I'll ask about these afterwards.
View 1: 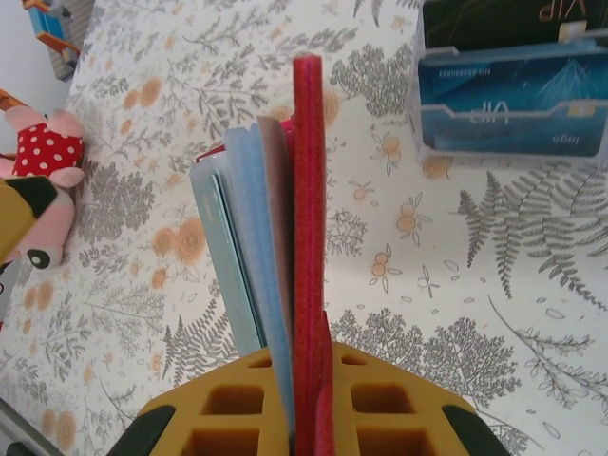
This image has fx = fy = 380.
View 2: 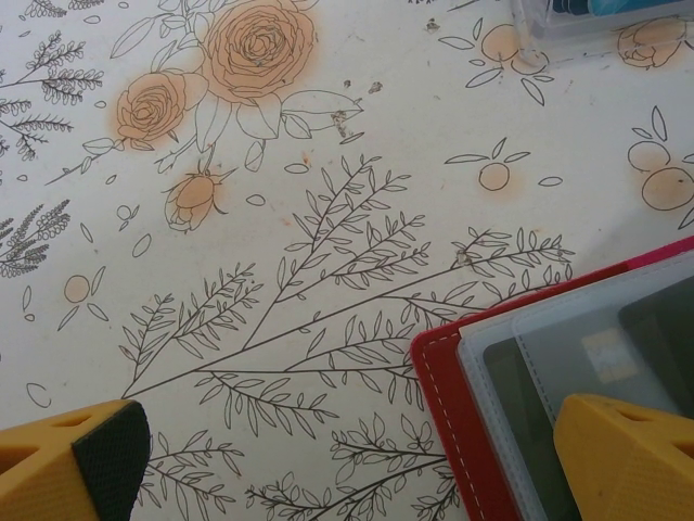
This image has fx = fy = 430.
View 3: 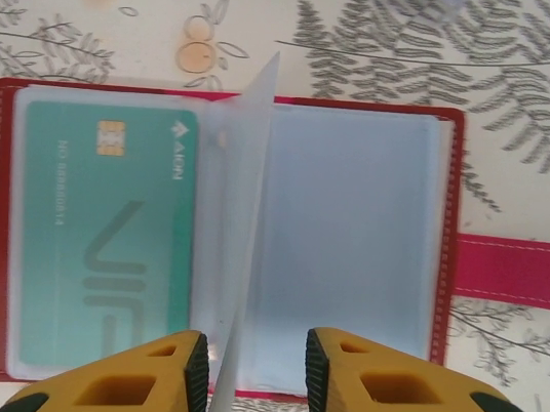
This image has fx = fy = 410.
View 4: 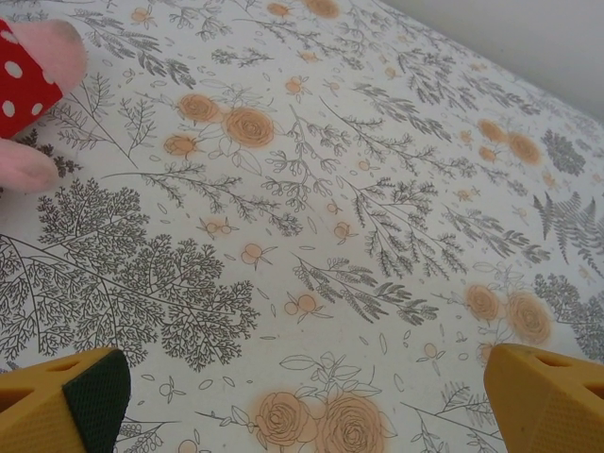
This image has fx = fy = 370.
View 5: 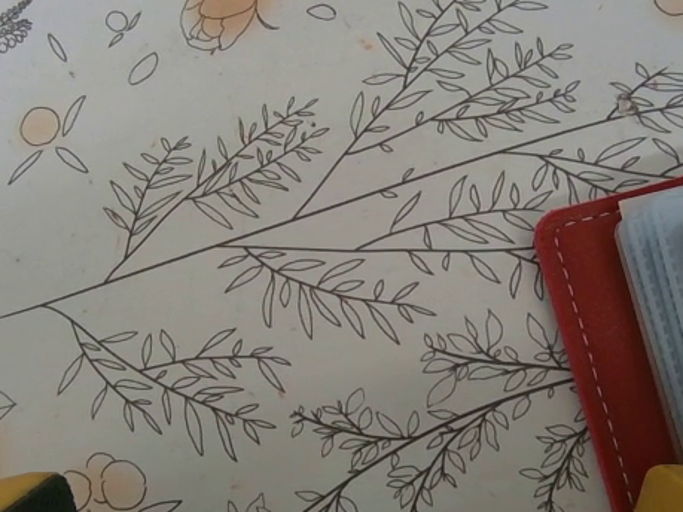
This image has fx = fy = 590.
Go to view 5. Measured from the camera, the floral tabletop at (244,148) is 0.120 m away.
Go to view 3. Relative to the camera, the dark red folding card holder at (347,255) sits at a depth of 0.141 m.
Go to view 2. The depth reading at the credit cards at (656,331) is 0.096 m.
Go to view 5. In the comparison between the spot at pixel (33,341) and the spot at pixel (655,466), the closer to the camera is the spot at pixel (655,466).
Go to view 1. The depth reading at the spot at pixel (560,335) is 0.199 m.
